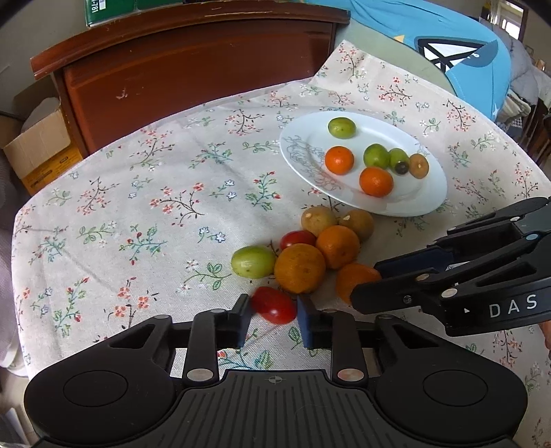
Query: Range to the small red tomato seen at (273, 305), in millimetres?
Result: 153mm
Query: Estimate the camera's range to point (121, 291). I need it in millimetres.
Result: 169mm
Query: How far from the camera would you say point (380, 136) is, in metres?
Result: 0.319m
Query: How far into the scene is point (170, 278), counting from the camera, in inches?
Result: 7.1in
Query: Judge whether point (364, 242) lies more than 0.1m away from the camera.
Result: Yep
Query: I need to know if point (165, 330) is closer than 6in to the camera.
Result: Yep
